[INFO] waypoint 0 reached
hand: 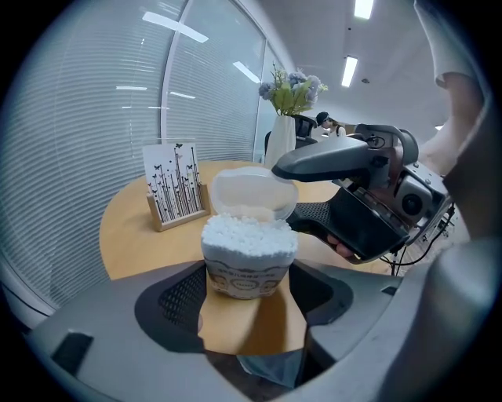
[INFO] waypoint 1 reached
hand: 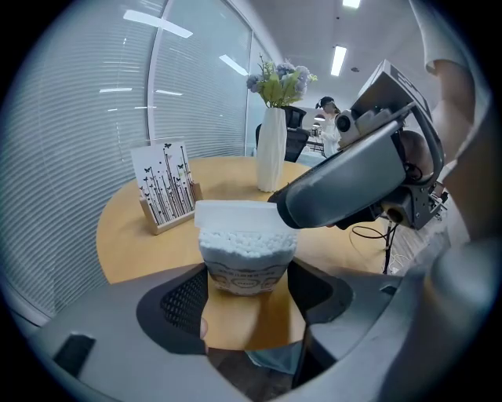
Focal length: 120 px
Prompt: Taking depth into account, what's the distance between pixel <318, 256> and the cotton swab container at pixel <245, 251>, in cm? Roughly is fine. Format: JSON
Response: {"result_cm": 14}

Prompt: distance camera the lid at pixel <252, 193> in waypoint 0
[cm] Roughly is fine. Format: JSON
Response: {"result_cm": 9}

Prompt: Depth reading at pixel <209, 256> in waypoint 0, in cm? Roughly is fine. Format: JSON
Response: {"result_cm": 7}

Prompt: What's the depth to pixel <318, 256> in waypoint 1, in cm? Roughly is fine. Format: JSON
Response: {"result_cm": 14}

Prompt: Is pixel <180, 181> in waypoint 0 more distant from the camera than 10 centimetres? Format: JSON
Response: {"result": true}

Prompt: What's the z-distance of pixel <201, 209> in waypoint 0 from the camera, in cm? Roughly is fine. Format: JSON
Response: {"result_cm": 22}

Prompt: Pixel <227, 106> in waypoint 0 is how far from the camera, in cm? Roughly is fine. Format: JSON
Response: {"result_cm": 86}

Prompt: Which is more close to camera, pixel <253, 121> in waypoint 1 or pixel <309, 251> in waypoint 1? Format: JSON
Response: {"result": "pixel <309, 251> in waypoint 1"}

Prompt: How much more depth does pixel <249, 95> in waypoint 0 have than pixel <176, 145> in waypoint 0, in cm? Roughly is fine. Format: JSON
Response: {"result_cm": 87}

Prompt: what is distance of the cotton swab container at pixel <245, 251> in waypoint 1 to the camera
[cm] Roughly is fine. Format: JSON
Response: {"result_cm": 6}

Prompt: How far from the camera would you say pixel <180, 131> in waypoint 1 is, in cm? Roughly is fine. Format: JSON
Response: {"result_cm": 65}

